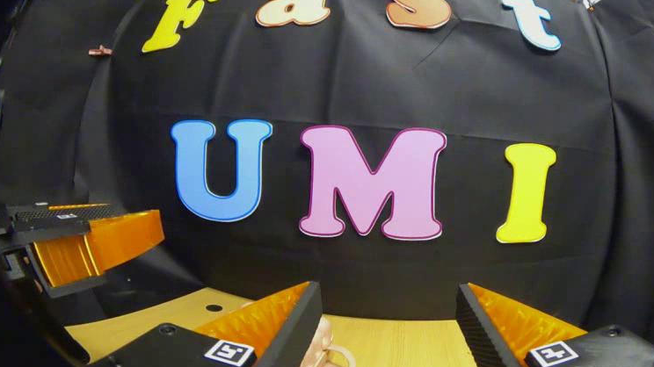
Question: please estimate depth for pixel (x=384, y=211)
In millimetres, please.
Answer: ~667 millimetres

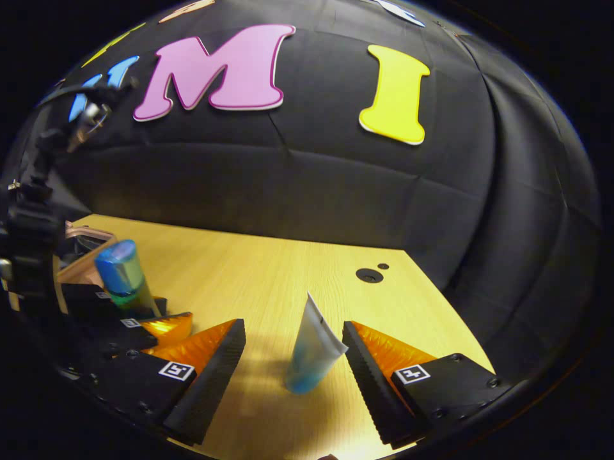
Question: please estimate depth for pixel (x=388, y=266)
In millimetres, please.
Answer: ~413 millimetres

